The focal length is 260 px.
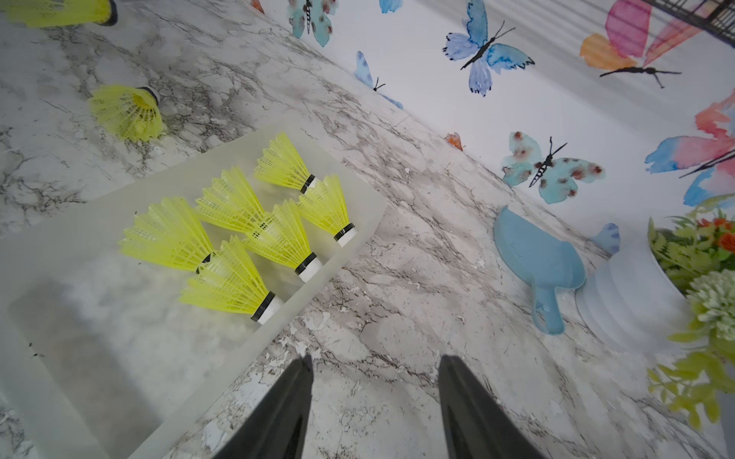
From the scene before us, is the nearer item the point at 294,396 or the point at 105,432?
the point at 294,396

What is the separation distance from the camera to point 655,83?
0.325m

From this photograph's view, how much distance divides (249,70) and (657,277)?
625 mm

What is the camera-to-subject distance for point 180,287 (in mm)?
236

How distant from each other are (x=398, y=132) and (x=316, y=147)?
0.703ft

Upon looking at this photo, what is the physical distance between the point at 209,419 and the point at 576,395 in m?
0.368

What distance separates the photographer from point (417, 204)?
385 millimetres

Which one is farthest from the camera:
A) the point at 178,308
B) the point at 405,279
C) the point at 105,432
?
the point at 405,279

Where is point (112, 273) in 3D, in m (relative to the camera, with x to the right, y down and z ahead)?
(-0.228, 0.038, 0.228)

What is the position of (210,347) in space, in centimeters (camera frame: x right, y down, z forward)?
(-13.5, 9.5, 21.8)

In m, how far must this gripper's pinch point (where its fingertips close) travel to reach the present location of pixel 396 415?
0.172

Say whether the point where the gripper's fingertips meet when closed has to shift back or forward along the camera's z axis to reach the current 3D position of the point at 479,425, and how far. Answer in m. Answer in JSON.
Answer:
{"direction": "back", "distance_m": 0.029}

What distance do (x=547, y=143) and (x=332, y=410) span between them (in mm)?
471

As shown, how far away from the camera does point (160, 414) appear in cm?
18.8

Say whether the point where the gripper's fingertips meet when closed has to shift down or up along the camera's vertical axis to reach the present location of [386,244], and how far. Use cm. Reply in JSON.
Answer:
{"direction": "up", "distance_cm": 3.1}

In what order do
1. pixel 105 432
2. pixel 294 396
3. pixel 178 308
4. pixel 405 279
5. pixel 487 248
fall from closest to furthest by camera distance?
1. pixel 294 396
2. pixel 105 432
3. pixel 178 308
4. pixel 405 279
5. pixel 487 248

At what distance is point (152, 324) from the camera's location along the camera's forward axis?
216 millimetres

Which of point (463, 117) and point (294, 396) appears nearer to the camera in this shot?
point (294, 396)

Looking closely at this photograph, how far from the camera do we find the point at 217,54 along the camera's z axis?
44.8 cm

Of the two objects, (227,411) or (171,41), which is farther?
(171,41)

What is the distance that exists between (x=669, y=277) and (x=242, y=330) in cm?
43.3

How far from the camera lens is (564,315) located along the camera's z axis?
1.141 feet

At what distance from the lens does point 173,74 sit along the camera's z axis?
388 mm

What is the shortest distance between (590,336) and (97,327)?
0.532m

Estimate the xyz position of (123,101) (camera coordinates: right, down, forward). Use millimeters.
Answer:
(-276, -133, 289)

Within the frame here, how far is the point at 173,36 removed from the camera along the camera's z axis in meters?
0.440

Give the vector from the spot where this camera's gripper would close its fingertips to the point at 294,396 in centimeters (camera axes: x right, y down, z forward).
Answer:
(-2.3, -0.2, -1.7)
